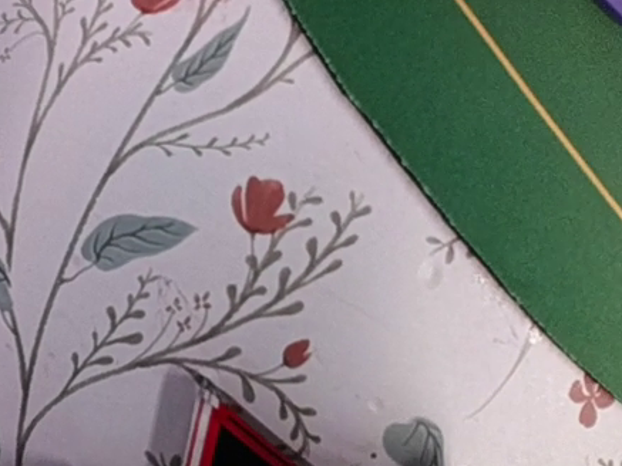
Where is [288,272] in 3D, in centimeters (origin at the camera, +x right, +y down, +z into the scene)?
(-0.4, 0.8, 9.5)

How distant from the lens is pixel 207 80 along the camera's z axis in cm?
9.4

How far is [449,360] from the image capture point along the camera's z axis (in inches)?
3.89

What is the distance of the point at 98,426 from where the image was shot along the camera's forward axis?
8.9 cm

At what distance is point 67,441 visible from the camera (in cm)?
8.8

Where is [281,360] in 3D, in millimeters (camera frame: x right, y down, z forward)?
(-6, 25, 95)

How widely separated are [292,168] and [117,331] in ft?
0.158

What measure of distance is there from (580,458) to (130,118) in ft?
0.440

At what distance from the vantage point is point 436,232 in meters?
0.099

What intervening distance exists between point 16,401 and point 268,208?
0.228ft

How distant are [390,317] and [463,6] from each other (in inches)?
2.82

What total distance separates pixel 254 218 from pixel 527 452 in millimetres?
85

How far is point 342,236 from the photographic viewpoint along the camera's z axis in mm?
97

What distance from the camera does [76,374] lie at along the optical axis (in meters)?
0.089

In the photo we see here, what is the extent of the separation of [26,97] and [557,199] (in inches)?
4.71

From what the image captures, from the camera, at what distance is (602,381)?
102mm

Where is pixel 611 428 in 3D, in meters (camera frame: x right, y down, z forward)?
(0.080, 0.050, 0.104)

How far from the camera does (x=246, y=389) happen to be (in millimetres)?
93
